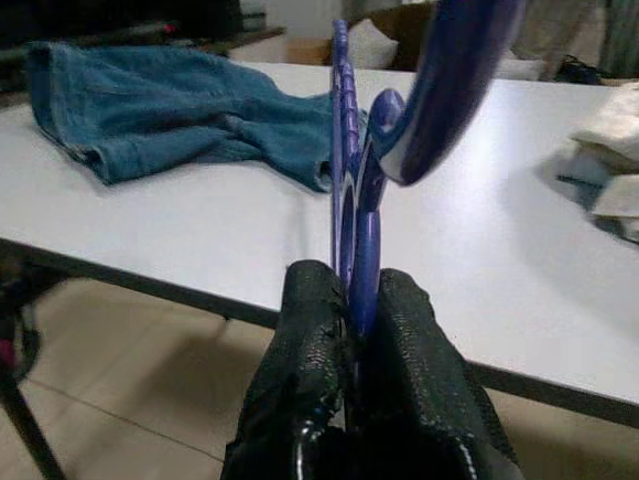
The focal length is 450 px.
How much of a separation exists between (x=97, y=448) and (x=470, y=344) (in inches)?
37.39

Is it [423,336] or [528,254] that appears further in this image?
[528,254]

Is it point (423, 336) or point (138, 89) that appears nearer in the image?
point (423, 336)

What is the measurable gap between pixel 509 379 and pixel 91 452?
96.4 centimetres

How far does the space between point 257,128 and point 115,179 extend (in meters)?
0.145

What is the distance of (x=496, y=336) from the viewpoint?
23.9 centimetres

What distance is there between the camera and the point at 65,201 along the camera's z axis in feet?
1.219

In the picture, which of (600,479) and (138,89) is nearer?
(138,89)

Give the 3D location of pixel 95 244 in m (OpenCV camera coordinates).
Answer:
(-0.161, 0.003, 0.316)

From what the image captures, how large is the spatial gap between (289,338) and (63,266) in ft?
0.982

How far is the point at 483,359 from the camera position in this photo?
225mm

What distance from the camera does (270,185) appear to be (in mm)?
396

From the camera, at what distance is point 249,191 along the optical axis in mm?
387

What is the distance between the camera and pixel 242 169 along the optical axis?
1.400 feet

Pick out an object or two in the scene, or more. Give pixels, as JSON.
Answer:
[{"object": "hanger", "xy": [349, 216]}]

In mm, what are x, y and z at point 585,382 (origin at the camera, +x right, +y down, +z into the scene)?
(127, 68, 213)

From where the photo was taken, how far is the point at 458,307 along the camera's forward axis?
25.8 cm

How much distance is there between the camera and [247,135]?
449 mm
